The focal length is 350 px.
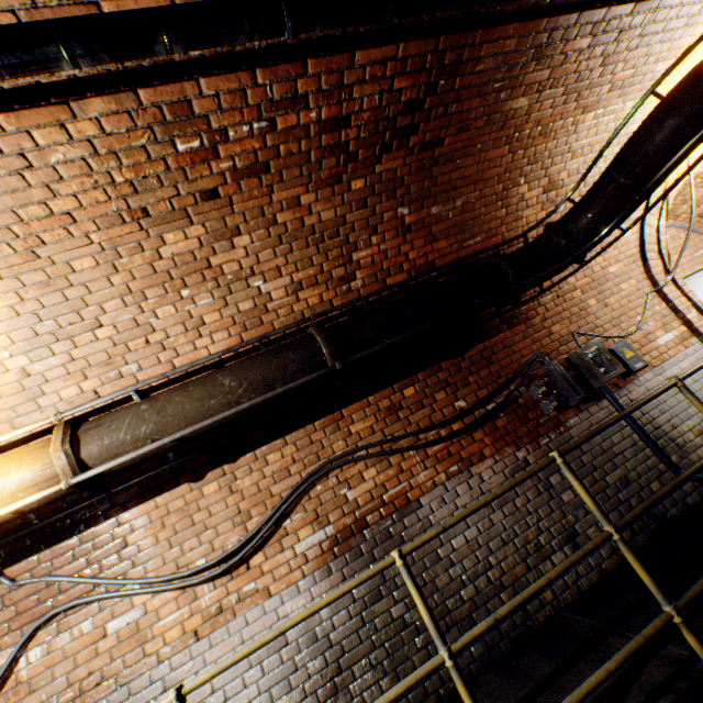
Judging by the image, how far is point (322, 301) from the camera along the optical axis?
3492 mm

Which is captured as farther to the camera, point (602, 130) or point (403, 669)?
point (602, 130)

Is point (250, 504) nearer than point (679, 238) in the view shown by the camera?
Yes

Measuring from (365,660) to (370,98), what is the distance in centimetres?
430

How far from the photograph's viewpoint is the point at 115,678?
2.73 metres

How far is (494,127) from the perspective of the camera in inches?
125

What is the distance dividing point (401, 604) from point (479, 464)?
1.50m

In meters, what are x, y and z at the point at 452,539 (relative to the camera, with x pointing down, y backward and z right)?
(1.79, -3.34, 0.96)

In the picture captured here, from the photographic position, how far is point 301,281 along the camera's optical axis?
3332 mm

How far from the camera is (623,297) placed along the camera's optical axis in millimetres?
4719

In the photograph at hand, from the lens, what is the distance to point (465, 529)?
3.39m

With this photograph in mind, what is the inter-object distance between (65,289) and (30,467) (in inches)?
49.0

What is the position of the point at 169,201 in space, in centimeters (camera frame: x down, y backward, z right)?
(-99, -233, -120)

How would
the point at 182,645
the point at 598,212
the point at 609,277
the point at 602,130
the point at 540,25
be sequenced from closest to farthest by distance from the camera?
the point at 540,25 → the point at 182,645 → the point at 598,212 → the point at 602,130 → the point at 609,277

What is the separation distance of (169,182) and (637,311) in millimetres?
5569

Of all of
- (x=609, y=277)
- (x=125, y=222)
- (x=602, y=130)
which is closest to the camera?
(x=125, y=222)

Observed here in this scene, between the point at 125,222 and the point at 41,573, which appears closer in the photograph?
the point at 125,222

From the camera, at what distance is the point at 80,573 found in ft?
9.65

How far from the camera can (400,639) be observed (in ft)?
9.75

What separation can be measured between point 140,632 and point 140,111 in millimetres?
3734

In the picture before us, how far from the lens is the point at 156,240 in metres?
2.60

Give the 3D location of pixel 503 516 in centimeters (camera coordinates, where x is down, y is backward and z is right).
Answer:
(163, -347, 150)

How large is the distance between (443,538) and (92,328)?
3.55 metres
